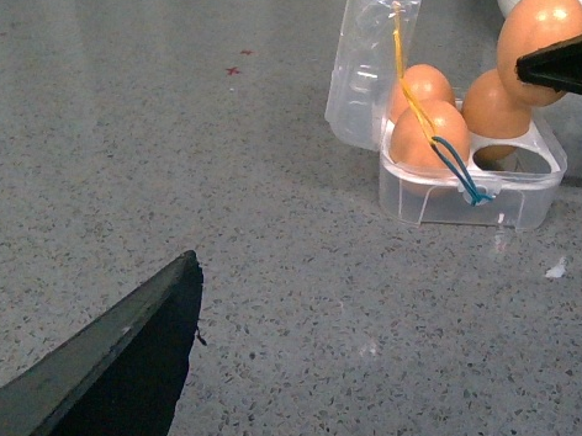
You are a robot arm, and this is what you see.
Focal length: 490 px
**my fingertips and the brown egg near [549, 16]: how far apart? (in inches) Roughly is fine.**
7 in

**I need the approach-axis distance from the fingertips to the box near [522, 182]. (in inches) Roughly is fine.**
5 in

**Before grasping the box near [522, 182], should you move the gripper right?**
yes

